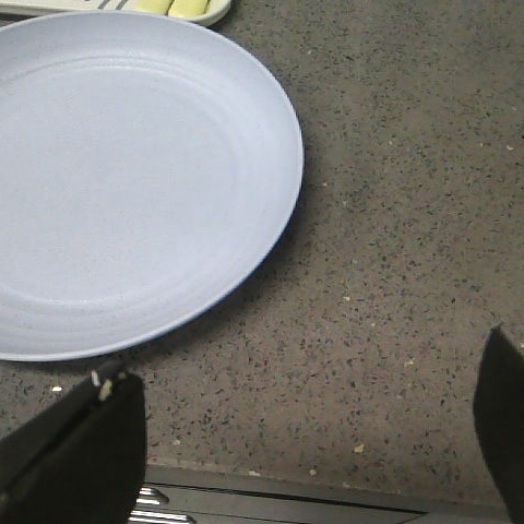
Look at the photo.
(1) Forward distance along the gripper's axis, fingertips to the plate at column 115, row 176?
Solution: About 20.0 cm.
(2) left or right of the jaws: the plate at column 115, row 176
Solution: Left.
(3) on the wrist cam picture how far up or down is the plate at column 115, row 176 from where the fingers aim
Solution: 0.3 cm up.
